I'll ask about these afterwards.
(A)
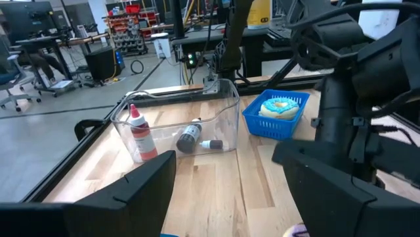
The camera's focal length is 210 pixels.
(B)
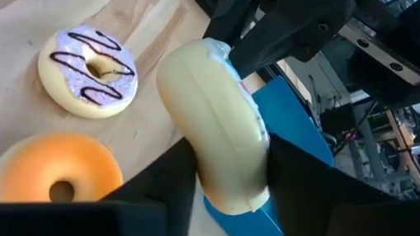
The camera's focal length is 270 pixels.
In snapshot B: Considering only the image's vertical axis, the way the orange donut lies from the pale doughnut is down.
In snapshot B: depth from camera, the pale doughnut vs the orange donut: closer
